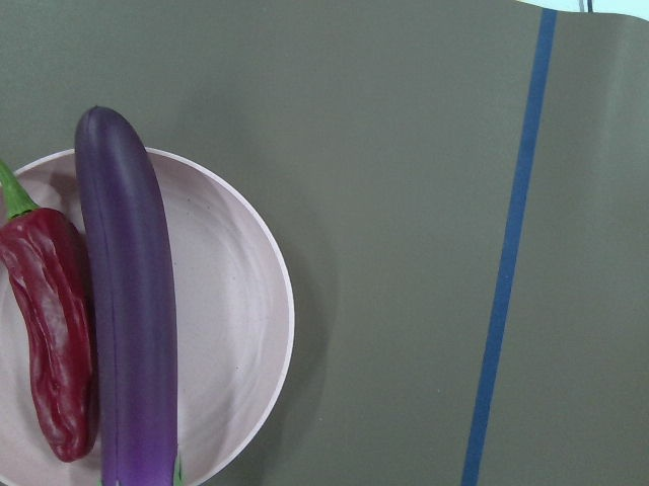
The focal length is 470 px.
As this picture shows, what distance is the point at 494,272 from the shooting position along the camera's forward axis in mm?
300

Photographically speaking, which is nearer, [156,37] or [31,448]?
[31,448]

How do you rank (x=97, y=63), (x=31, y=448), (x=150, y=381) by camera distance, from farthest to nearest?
(x=97, y=63), (x=31, y=448), (x=150, y=381)

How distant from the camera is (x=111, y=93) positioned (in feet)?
0.963

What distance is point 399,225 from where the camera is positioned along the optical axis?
0.979 feet

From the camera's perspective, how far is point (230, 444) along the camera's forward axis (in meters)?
0.263

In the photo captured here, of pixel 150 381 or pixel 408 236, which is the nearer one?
pixel 150 381

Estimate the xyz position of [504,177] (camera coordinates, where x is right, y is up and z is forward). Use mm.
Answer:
(116, 44, 304)

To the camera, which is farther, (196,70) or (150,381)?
(196,70)

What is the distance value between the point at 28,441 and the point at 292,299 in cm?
17.0

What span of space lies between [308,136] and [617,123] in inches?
8.02

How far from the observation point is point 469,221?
0.301 metres

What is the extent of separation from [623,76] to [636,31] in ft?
0.109

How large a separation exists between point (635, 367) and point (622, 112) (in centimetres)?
16.7

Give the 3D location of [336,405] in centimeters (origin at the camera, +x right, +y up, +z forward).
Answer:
(0.7, -9.9, 29.0)

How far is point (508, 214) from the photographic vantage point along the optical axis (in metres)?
0.302

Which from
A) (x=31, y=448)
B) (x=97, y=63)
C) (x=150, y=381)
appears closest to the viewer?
(x=150, y=381)

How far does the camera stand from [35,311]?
0.801 ft

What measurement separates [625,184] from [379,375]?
0.666ft

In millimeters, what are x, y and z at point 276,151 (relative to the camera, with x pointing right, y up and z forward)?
(-30, 59, 297)

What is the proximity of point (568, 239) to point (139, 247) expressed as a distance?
0.849 feet

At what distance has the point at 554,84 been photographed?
0.309 meters

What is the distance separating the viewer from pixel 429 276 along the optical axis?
0.975 ft
